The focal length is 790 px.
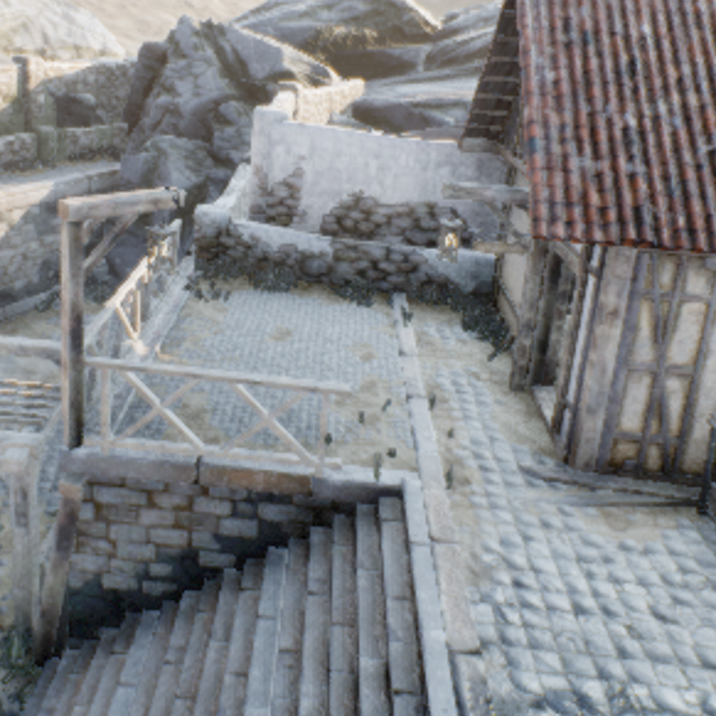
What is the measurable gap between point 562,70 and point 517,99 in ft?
10.5

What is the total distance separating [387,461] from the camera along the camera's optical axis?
990cm

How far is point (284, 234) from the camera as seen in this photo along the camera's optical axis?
1527 cm

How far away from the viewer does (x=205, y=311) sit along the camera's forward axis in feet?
44.7

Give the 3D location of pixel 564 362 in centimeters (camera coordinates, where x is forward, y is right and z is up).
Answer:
(1037, 256, 3)

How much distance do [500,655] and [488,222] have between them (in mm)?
9310

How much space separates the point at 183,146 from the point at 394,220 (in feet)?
32.4

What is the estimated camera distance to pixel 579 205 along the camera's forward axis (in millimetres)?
8885

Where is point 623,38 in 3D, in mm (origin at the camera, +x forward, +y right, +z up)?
(9847, 3361, 4108)

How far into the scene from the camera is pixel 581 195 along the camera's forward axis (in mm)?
8917

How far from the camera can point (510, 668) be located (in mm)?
7234

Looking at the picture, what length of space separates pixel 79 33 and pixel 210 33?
32.2 feet

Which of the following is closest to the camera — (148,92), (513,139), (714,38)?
(714,38)

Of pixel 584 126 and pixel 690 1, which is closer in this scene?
pixel 584 126

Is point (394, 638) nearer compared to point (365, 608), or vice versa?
point (394, 638)

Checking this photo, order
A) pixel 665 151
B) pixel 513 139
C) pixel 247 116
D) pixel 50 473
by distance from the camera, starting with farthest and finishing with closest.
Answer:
1. pixel 247 116
2. pixel 50 473
3. pixel 513 139
4. pixel 665 151

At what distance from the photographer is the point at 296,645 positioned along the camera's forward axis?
8376 mm

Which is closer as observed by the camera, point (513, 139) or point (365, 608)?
point (365, 608)

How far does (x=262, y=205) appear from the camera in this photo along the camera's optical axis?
51.0 feet

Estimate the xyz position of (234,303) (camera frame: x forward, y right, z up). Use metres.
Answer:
(14.09, -2.25, 1.04)

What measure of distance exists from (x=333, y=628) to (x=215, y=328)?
6.13 m

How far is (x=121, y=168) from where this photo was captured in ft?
73.3

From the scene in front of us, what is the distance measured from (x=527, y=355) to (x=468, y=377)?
98 centimetres
